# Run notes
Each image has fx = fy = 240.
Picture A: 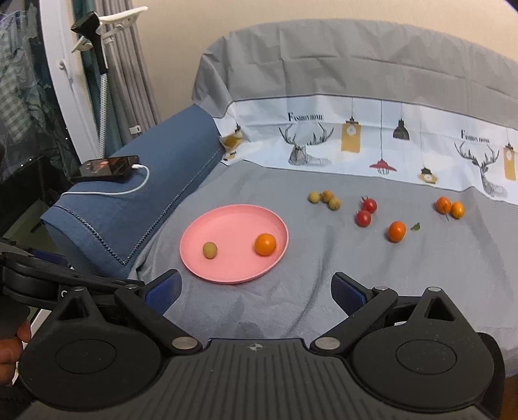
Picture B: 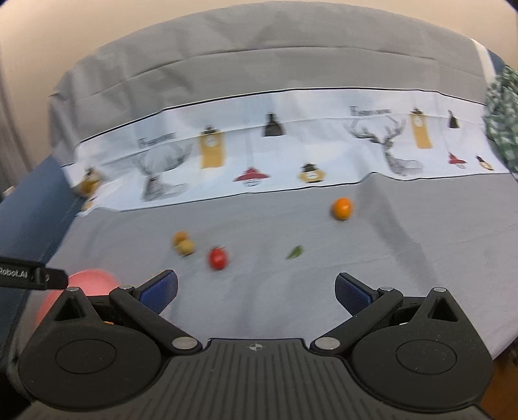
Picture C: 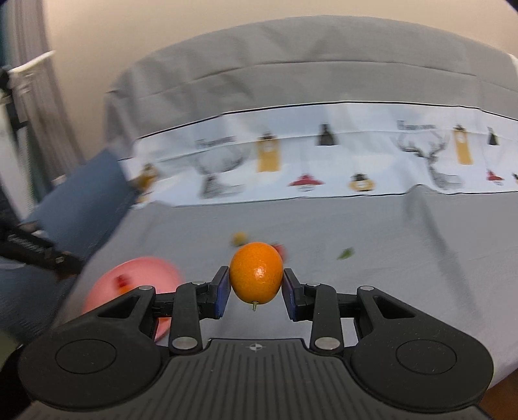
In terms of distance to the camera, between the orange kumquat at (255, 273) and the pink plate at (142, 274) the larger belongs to the pink plate.
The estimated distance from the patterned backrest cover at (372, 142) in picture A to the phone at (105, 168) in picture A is 28.7 inches.
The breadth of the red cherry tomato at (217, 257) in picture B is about 1.3 inches.
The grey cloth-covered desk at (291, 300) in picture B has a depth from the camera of 12.3 inches.
